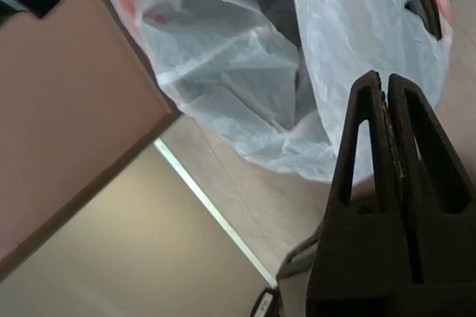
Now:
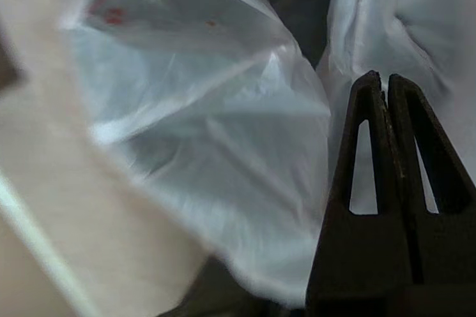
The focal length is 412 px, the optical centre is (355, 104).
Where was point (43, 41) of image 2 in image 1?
hidden
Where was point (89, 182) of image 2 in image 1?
[240, 175]
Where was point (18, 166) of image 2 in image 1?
[198, 171]
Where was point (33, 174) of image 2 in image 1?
[207, 174]
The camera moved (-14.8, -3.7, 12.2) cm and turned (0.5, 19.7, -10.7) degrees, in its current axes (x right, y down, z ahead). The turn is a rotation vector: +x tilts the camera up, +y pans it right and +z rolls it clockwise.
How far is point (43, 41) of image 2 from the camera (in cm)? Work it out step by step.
In image 1: hidden, so can't triangulate
Estimated depth ≈ 51.2 cm
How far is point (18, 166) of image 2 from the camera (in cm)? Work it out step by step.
In image 1: (198, 171)
Lens distortion: too large to triangulate
Estimated depth ≈ 65.1 cm
